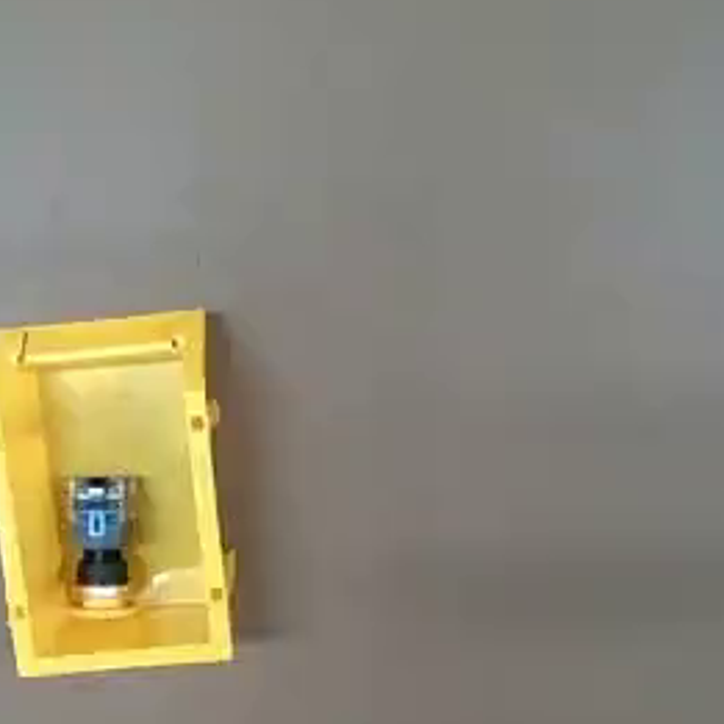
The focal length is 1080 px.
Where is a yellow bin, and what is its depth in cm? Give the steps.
Pixel: (90, 398)
Endpoints: (88, 322), (125, 667)
Apparent span = √((125 - 88)² + (667 - 322)²) = 347 px
Real span ≈ 18.4 cm
Depth = focal length · real span / apparent span = 1080 · 18.4 / 347 = 57.3 cm
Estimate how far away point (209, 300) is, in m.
0.598
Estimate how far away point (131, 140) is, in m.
0.583
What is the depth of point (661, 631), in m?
0.631
